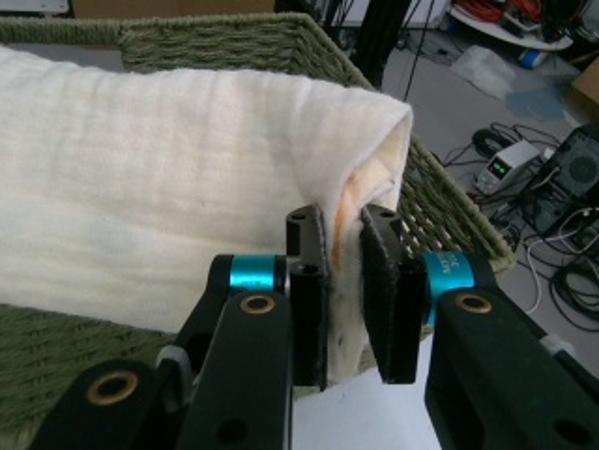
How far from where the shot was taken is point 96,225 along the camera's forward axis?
129 mm

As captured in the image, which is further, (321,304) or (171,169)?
(171,169)

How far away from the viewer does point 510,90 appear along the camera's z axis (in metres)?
2.120

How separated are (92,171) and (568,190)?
1497mm

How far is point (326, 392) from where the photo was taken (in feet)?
0.873

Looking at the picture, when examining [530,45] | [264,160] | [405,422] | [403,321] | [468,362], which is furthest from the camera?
[530,45]

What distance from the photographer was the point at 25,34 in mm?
255

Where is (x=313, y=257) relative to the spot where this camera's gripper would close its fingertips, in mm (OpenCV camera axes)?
(-5, 0, -30)

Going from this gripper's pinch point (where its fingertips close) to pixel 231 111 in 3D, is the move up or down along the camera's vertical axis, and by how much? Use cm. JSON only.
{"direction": "up", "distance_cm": 4.3}

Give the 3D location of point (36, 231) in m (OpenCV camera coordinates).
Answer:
(-0.083, 0.002, 0.126)

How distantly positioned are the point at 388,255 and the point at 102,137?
101mm

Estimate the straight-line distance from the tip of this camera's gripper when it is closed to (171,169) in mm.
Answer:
57

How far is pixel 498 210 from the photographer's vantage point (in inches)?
55.36

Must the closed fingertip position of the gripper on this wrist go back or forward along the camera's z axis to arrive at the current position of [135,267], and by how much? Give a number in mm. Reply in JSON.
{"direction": "forward", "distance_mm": 21}

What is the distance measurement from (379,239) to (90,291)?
0.103 meters

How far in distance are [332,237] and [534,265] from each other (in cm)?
145.1

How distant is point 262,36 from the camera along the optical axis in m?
0.333

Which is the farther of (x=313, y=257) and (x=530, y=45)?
(x=530, y=45)

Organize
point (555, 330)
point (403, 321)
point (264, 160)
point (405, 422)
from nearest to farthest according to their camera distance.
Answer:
1. point (403, 321)
2. point (264, 160)
3. point (405, 422)
4. point (555, 330)

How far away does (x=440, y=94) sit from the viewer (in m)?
1.940

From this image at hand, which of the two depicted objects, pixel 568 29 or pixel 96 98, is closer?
pixel 96 98

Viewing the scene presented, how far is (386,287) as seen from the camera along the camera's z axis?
0.080 metres

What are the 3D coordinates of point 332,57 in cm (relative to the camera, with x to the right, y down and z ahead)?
(2.5, -12.9, 31.3)

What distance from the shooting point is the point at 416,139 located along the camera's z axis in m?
0.253

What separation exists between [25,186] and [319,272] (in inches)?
4.12

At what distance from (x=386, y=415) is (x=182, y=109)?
9.03 inches

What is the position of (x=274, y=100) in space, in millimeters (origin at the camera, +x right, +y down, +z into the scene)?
(-8, -40, 129)
